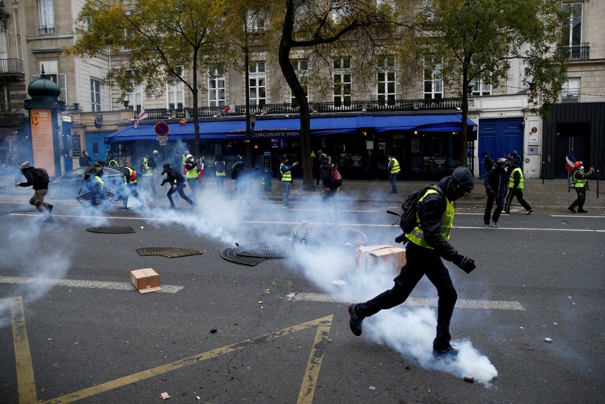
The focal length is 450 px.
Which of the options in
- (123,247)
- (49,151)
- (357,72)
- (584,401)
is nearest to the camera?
(584,401)

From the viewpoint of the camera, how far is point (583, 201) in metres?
12.7

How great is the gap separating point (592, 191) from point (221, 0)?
16.7 m

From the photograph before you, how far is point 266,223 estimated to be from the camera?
10727mm

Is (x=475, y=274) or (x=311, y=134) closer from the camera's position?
(x=475, y=274)

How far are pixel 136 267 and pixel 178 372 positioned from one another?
3552 millimetres

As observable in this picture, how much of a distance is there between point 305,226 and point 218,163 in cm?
983

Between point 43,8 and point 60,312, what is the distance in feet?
105

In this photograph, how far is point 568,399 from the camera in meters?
3.31

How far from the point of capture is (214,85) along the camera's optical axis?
90.6 feet

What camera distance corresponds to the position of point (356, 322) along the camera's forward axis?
4168mm

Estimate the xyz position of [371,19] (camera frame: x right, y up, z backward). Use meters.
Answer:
(2.39, 6.31, -15.58)

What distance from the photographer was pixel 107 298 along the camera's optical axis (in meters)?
5.55

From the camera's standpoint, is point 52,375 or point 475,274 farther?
point 475,274

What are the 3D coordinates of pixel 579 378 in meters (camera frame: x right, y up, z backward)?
(2.22, -1.41, -3.60)

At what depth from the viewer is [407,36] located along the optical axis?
16000 millimetres

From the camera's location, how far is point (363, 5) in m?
15.5

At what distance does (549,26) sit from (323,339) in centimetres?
1465

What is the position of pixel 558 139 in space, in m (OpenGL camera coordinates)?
(13.67, 3.32, -24.00)

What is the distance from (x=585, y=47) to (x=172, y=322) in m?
26.1

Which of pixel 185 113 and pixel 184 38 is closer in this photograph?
pixel 184 38

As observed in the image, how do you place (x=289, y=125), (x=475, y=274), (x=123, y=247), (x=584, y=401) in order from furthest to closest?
(x=289, y=125), (x=123, y=247), (x=475, y=274), (x=584, y=401)

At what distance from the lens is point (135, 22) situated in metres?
18.2
